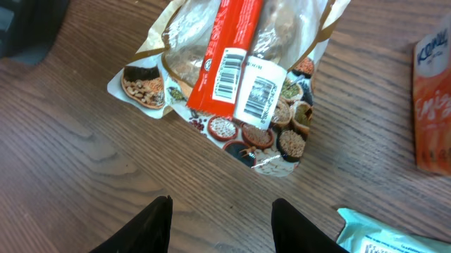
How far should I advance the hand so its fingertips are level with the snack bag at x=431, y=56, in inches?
2 inches or so.
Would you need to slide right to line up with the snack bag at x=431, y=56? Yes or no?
yes
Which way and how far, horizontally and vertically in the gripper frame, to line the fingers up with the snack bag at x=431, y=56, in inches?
Go 4 inches to the right and 2 inches up.
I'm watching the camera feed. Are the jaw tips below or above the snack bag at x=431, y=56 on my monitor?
The jaw tips appear below the snack bag at x=431, y=56 in the frame.
